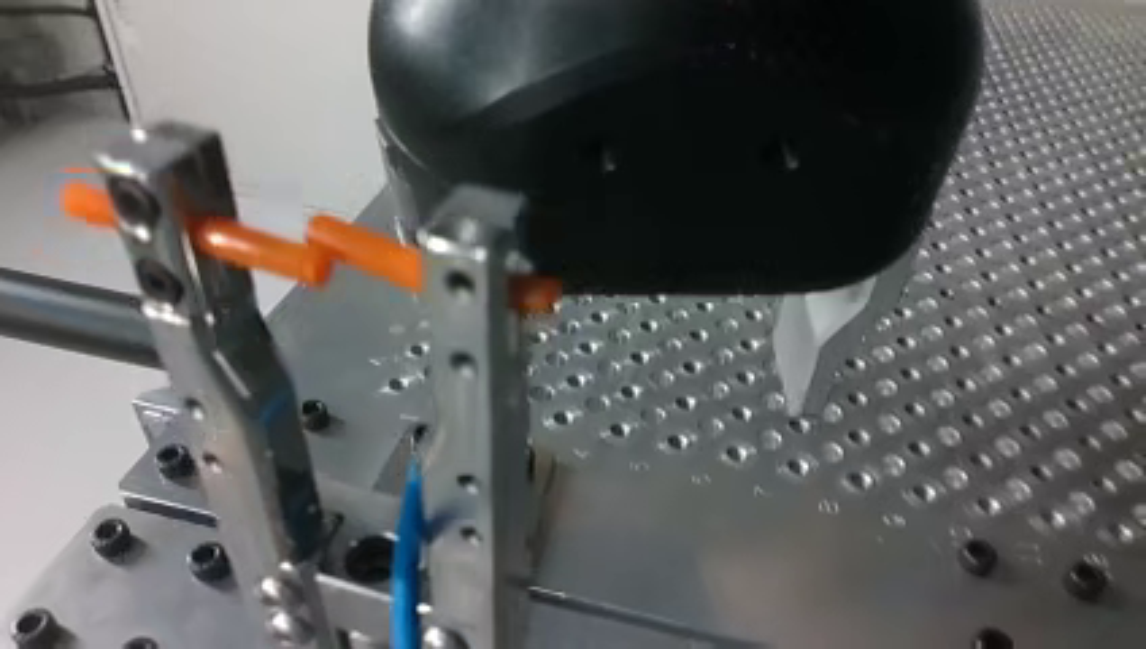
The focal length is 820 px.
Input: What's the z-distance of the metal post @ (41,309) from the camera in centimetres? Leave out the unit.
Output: 35.9
